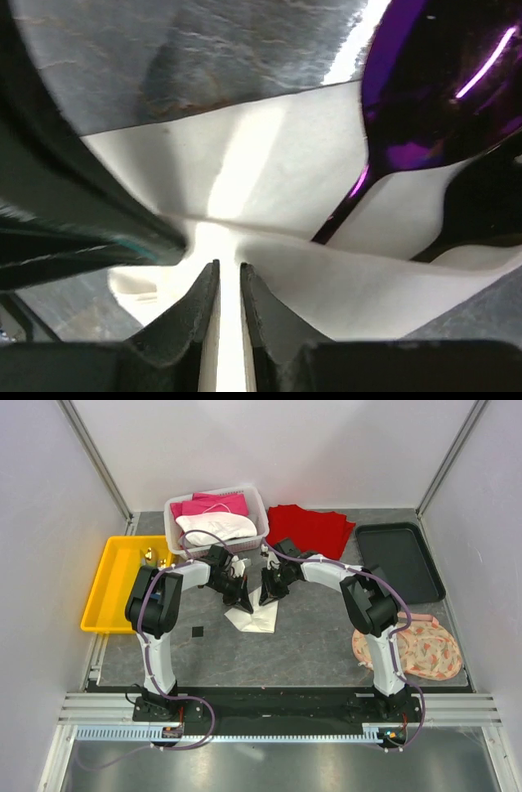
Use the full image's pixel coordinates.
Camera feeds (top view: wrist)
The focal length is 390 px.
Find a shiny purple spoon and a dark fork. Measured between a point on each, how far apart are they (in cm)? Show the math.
Shiny purple spoon: pixel (435, 78), depth ≈ 9.4 cm
Dark fork: pixel (505, 193), depth ≈ 9.5 cm
Offset in the image plane ≈ 3.3 cm
Depth offset = 9.5 − 9.4 = 0.1 cm
Total distance = √(offset in the image plane² + depth offset²) = √(3.3² + 0.1²) = 3.3 cm
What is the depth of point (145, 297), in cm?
22.5
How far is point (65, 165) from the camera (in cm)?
12.0
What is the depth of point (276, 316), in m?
0.093
